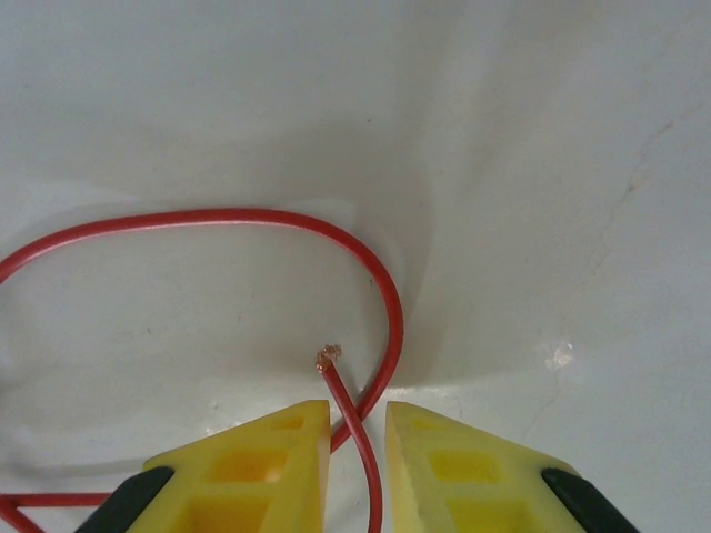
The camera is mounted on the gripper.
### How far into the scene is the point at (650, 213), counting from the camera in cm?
Somewhere near 9.0 cm.

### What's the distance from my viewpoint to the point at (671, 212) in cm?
8.9 cm from the camera.

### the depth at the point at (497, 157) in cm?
Close to 8.7 cm.

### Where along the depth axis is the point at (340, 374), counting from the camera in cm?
Roughly 10.3 cm from the viewpoint.

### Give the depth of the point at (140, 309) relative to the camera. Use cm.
The camera is 9.9 cm from the point at (140, 309).

